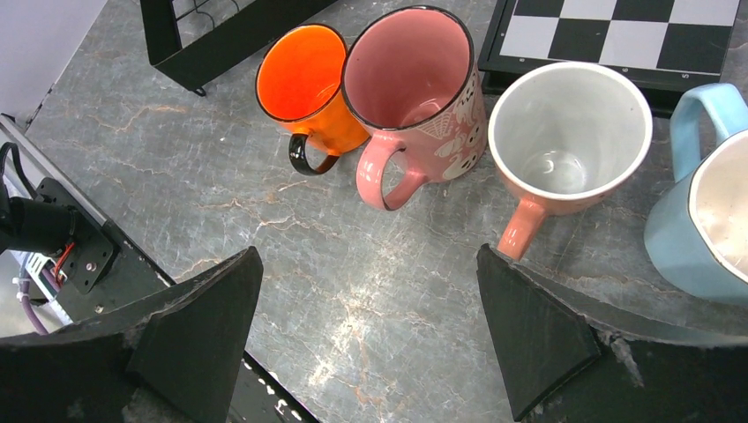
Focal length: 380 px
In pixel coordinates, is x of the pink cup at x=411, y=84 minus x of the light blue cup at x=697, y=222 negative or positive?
Negative.

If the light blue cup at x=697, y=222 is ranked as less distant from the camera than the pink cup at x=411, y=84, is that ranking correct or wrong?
Correct.

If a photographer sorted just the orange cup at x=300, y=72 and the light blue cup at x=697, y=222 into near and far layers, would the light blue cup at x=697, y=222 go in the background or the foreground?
The foreground.

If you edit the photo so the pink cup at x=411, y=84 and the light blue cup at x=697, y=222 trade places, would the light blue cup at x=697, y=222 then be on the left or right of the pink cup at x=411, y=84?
Left.

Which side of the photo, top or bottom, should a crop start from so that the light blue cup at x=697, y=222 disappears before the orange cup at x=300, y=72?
Bottom.

